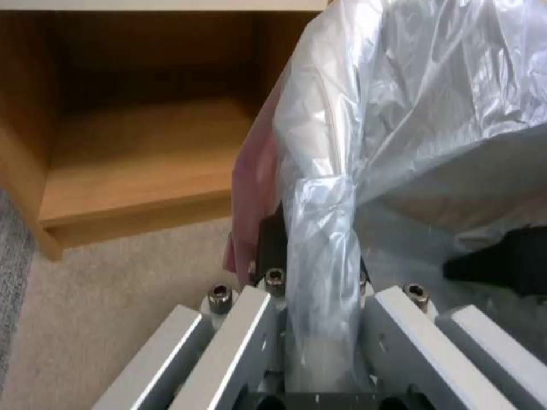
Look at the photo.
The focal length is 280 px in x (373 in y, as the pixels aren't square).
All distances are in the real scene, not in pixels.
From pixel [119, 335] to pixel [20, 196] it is 18 centimetres.
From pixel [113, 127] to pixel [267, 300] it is 49 centimetres.
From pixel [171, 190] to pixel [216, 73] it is 27 centimetres.
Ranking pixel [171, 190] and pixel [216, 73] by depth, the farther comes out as pixel [216, 73].
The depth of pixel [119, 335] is 37 centimetres.
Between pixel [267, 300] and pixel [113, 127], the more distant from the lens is pixel [113, 127].
